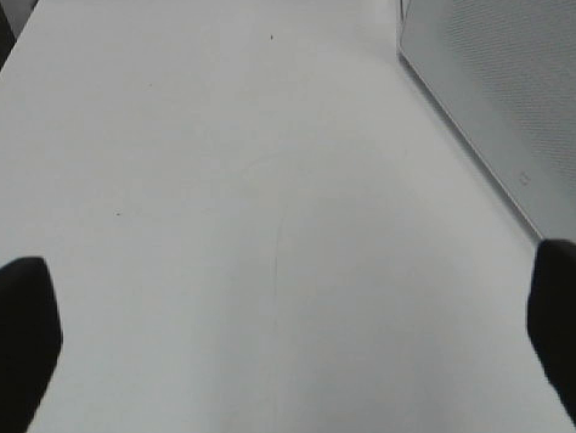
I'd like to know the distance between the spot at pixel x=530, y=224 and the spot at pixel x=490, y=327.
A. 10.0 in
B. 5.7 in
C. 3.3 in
C. 3.3 in

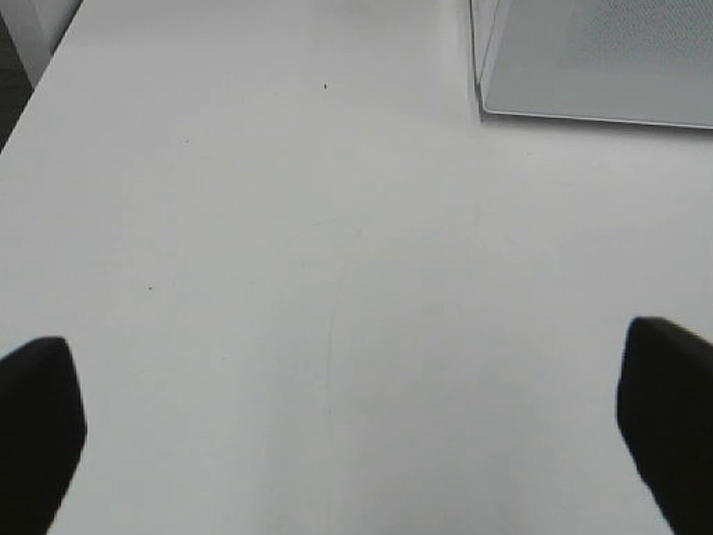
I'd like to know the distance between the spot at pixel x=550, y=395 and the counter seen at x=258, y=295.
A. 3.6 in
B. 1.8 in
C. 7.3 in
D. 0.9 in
C. 7.3 in

